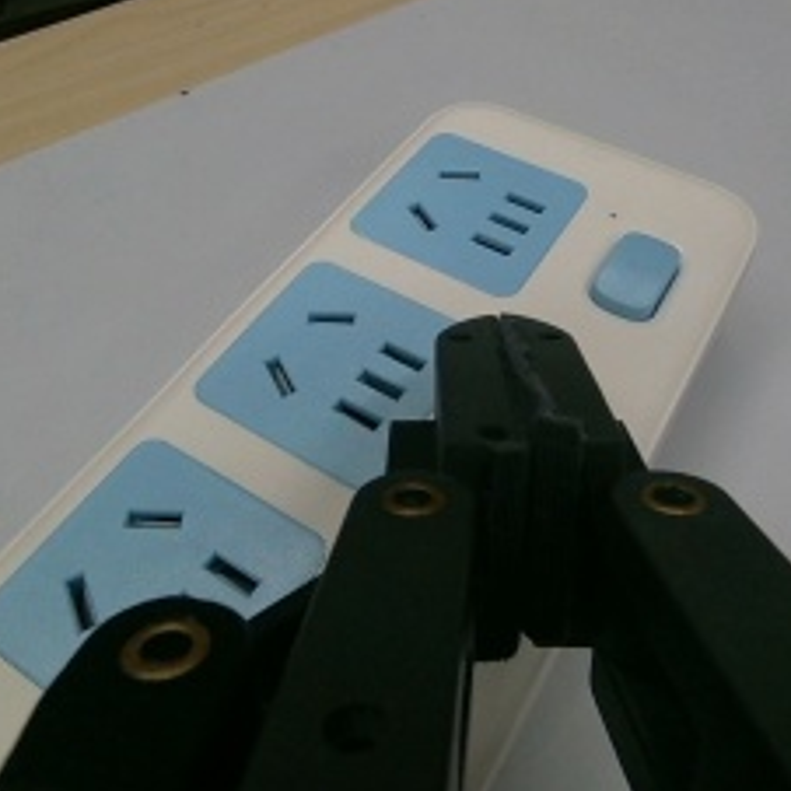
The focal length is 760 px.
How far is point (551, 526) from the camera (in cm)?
7.9
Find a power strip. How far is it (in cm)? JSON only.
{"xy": [509, 218], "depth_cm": 14.1}
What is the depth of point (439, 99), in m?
0.211
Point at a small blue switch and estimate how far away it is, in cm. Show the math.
Location: (638, 271)
Edge pixels: (607, 261), (666, 291)
Span in the image = √((666 − 607)² + (291 − 261)²) = 66 px
Actual span ≈ 1.1 cm
Distance from the camera = focal length × actual span ÷ span in the image = 760 × 1.1 ÷ 66 = 12.7 cm
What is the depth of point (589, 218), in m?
0.142
